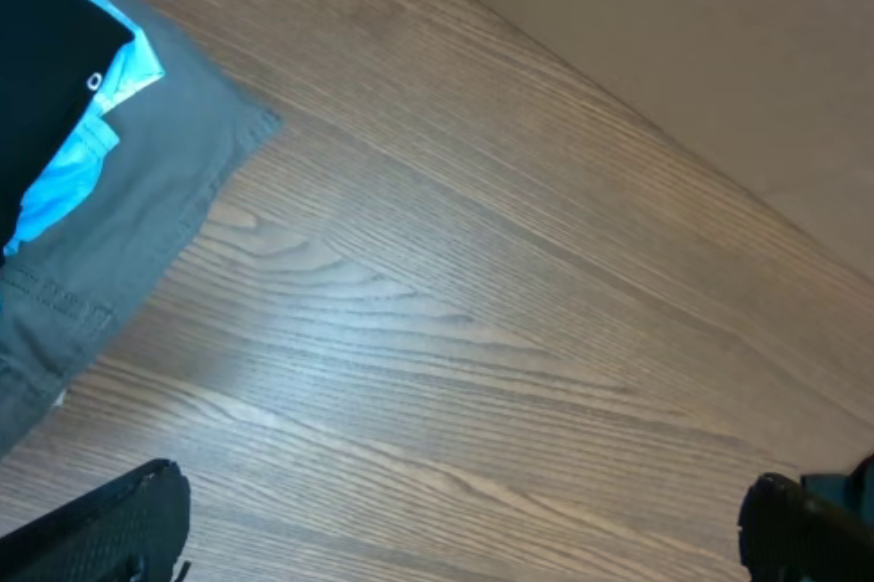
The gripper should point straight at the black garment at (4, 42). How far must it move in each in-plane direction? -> Left by 21.4 centimetres, then up by 5.6 centimetres.
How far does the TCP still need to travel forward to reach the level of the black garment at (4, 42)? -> 21.8 centimetres.
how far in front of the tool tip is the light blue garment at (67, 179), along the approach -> 23.2 centimetres.
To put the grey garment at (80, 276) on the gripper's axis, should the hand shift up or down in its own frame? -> Down.
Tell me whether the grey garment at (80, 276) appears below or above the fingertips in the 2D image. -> Above.
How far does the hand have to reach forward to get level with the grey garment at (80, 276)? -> 21.5 centimetres.
